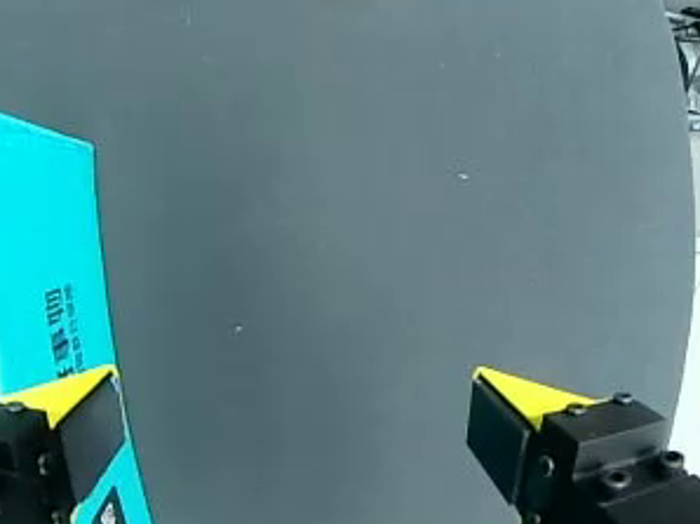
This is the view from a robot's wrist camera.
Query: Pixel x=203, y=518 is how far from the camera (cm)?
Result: Around 33.3 centimetres.
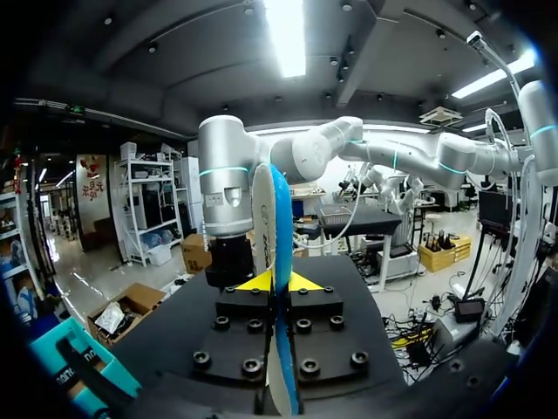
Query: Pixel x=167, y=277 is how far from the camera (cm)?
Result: Around 205.8 centimetres.
